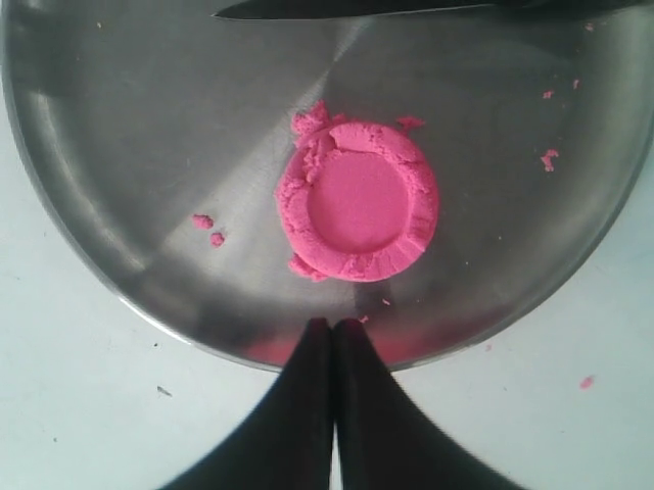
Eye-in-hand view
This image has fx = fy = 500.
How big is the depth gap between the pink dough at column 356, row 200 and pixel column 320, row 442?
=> 12 cm
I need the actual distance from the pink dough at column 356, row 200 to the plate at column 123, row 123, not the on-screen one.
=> 11 cm
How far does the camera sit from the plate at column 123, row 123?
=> 22 cm
